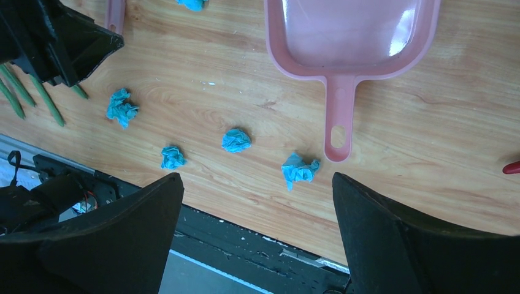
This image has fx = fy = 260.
(1) To come at the pink dustpan from its side facing away from the gripper, should you approach it from its left or right, in the camera's view?
Solution: Right.
(2) Before grasping, the arm should get the pink dustpan into the image centre. Should the camera yaw right or left?
Solution: Right.
(3) Someone who gets it right says the dustpan handle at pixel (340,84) is on which side of the gripper in the camera view, left or right?
Solution: Right.
